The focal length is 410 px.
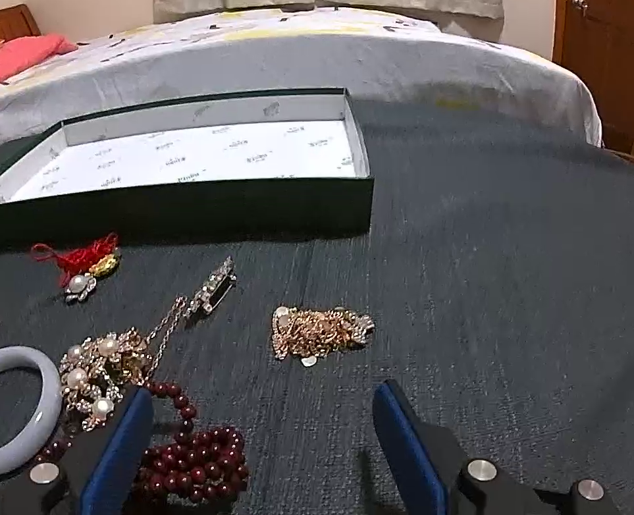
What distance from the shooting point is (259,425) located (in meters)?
0.138

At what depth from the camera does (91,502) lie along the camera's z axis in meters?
0.057

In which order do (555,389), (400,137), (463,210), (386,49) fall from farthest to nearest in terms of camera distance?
1. (386,49)
2. (400,137)
3. (463,210)
4. (555,389)

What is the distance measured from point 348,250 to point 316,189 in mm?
37

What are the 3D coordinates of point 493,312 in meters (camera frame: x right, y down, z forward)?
(0.087, 0.025, 0.184)

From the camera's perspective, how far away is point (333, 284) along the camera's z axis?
201mm

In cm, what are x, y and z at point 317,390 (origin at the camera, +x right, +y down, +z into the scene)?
(0.1, 5.1, 15.1)

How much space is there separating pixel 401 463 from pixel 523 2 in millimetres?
2279

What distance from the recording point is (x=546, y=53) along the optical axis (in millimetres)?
1718

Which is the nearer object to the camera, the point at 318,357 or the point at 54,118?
the point at 318,357

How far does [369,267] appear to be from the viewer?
211 millimetres

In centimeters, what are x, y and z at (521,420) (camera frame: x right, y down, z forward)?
(8.3, 6.2, 13.6)

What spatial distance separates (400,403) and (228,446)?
59 millimetres

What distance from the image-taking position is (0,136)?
0.594 meters

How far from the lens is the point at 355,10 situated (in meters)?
1.528

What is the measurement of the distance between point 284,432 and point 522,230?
0.198 m

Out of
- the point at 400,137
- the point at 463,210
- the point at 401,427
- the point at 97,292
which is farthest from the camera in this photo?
the point at 400,137

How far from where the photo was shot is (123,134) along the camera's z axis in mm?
397

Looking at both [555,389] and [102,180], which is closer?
[555,389]

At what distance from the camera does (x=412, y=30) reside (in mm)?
705

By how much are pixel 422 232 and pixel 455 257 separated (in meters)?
0.028

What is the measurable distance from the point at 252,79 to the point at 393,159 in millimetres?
338

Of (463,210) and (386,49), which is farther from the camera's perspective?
(386,49)
